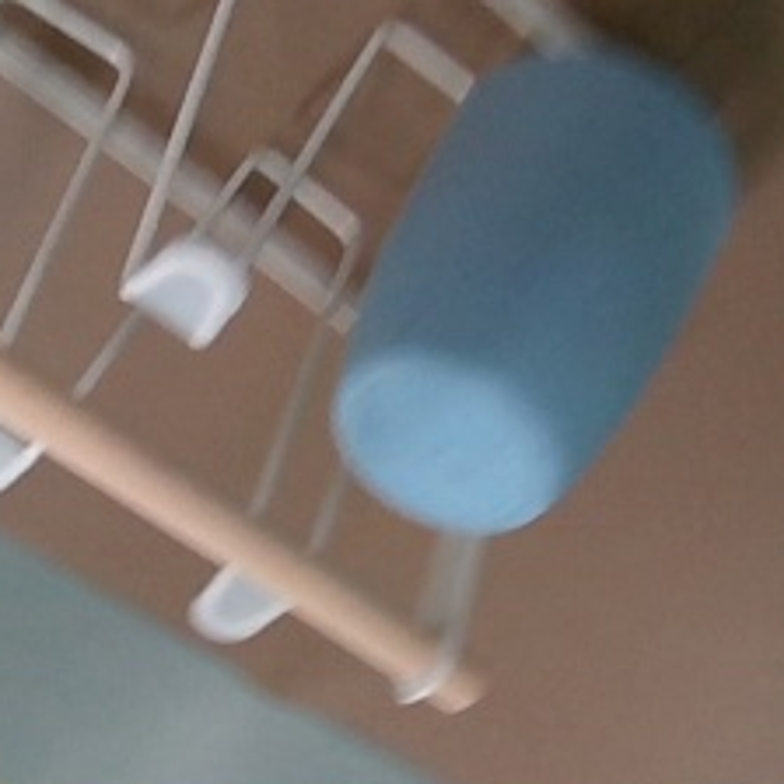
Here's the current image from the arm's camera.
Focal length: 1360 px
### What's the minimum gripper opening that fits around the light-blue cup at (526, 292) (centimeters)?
7.3

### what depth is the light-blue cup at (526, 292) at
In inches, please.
11.8

